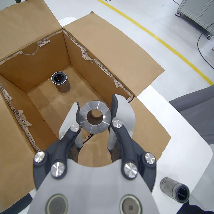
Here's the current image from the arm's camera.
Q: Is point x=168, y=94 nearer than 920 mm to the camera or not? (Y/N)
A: N
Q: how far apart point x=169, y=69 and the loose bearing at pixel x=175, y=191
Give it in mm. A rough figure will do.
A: 1514 mm
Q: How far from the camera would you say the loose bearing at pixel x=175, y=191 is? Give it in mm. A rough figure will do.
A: 267 mm
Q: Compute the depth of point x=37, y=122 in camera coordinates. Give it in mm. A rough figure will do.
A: 251 mm
